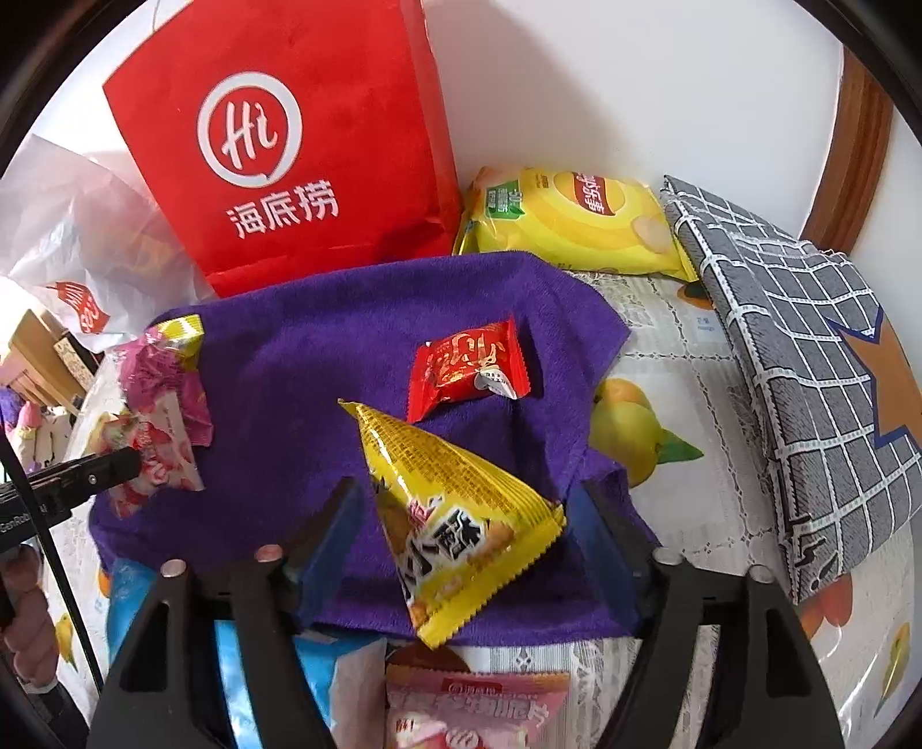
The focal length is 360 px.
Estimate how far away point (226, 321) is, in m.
0.240
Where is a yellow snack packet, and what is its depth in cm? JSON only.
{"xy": [462, 526], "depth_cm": 11.0}
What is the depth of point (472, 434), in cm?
18.1
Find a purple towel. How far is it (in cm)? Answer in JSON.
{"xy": [295, 347], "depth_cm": 23.6}
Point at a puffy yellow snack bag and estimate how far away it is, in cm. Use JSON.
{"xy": [581, 222], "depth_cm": 22.7}
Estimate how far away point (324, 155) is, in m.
0.162
